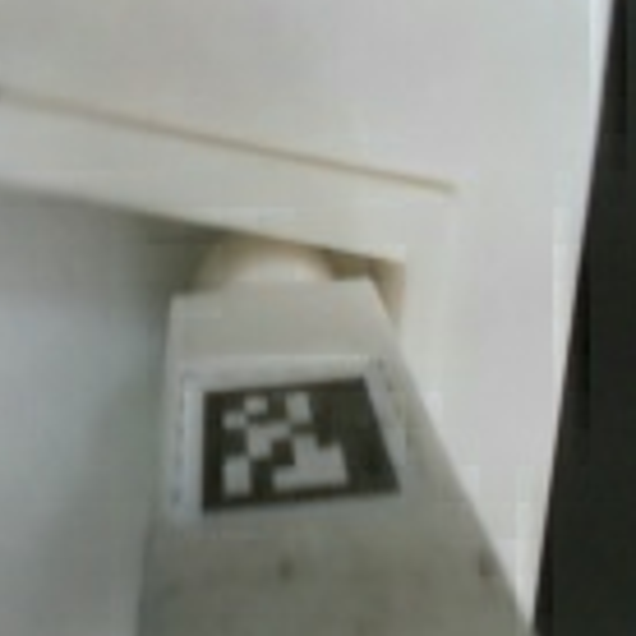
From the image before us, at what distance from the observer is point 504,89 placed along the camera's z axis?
0.368 ft

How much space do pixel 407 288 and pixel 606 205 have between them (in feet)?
0.18

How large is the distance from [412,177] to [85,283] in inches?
2.56

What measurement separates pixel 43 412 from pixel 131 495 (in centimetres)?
2.0

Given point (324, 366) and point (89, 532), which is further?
point (89, 532)

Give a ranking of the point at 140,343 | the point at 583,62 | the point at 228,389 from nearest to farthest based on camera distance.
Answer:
the point at 228,389 < the point at 583,62 < the point at 140,343

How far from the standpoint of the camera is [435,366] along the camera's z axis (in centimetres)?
11.7

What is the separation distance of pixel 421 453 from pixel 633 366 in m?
0.09

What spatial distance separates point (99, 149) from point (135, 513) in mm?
53

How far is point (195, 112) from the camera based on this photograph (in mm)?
109

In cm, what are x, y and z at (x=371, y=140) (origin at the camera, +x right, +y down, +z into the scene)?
(0.8, -1.5, 11.1)

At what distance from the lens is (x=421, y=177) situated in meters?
0.11

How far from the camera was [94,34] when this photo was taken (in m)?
0.11

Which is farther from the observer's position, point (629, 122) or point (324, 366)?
point (629, 122)

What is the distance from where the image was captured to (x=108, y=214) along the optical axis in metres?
0.14

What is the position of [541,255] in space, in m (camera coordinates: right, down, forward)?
(0.034, -0.005, 0.116)

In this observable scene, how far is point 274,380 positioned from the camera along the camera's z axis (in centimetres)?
9.3

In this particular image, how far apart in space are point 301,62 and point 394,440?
40 mm

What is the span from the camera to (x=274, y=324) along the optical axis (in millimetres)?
105

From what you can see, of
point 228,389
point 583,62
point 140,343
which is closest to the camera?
point 228,389

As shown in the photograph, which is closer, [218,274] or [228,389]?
[228,389]

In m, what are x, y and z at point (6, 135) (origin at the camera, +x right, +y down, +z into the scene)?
(-0.046, -0.015, 0.106)

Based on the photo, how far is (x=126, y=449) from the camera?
0.471ft
